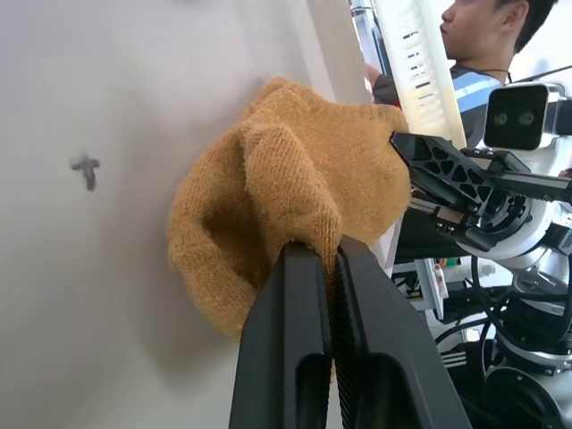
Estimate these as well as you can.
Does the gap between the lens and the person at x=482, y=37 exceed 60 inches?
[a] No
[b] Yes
a
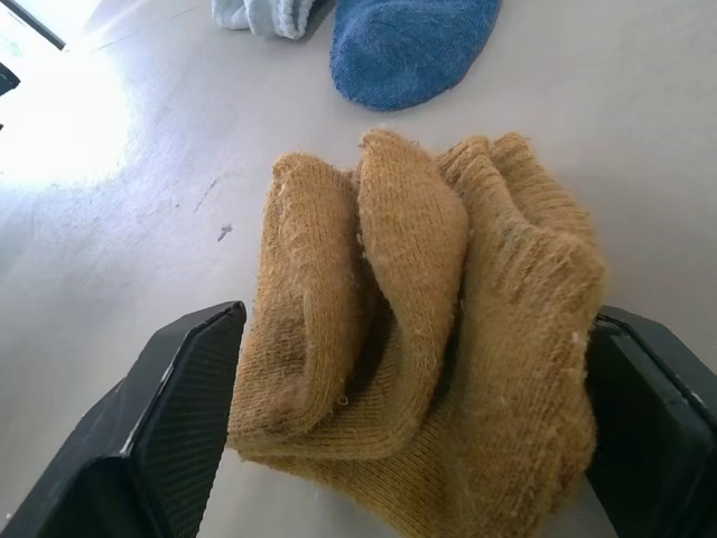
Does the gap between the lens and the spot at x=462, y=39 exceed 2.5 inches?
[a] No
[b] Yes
b
